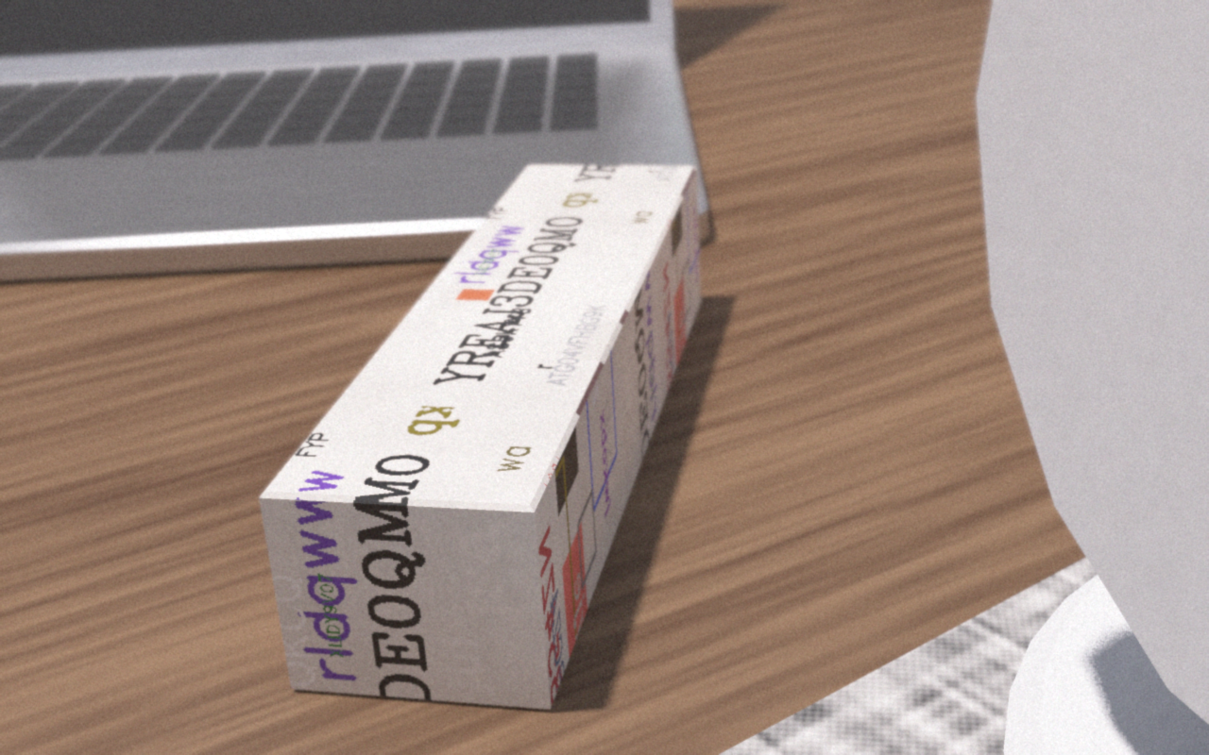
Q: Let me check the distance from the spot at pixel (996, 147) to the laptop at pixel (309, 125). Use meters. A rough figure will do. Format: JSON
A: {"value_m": 0.40}
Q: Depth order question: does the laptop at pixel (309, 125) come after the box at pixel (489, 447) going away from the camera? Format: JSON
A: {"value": true}
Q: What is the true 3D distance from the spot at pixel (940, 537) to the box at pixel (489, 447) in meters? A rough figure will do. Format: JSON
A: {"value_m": 0.09}
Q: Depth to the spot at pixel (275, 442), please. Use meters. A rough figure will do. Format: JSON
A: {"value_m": 0.33}
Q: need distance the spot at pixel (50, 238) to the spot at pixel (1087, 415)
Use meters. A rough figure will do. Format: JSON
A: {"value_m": 0.35}
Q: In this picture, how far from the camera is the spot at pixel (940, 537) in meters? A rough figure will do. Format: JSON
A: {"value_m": 0.28}
